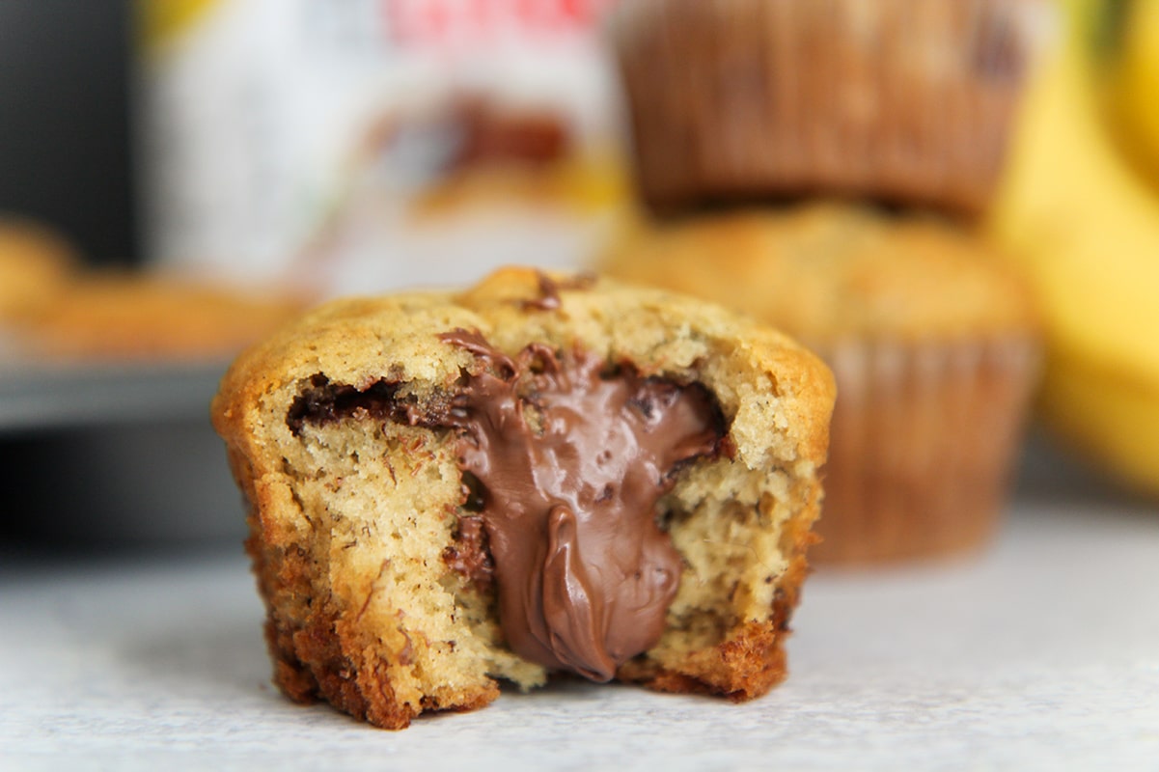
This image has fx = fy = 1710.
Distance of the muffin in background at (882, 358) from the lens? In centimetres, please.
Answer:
I'd estimate 25.4 centimetres.
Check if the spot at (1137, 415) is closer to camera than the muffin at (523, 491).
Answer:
No.
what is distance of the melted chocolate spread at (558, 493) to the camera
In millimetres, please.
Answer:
Estimated at 194 millimetres.
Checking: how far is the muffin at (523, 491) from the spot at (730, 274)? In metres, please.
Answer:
I'd say 0.075 metres.
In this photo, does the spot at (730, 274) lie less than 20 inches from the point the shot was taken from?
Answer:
Yes.
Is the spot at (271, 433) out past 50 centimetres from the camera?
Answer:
No.
